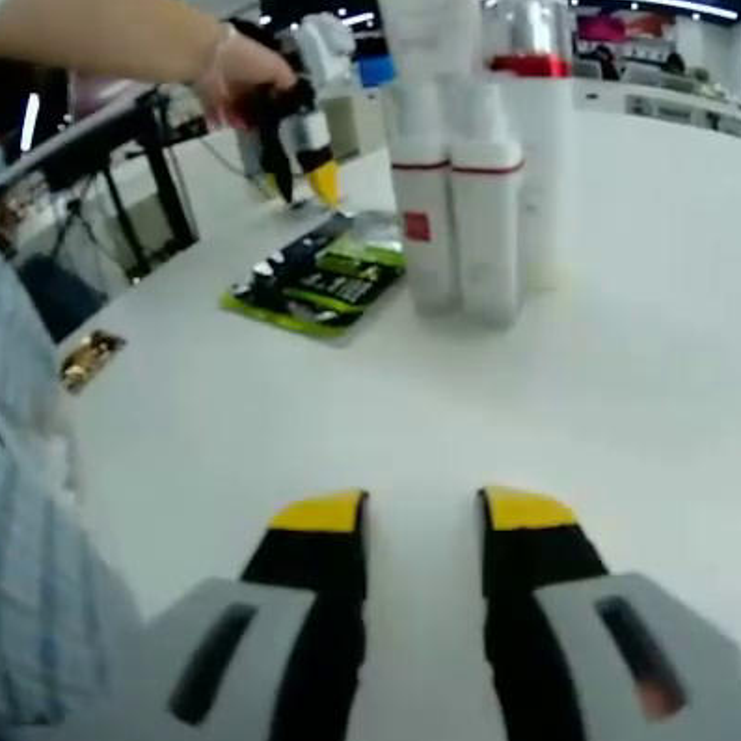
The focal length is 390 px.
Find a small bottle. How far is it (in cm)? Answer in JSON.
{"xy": [486, 149], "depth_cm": 14.2}
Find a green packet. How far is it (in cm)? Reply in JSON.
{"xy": [317, 285], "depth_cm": 24.4}
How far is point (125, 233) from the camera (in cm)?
113.9
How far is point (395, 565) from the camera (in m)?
0.107
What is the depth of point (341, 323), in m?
0.209
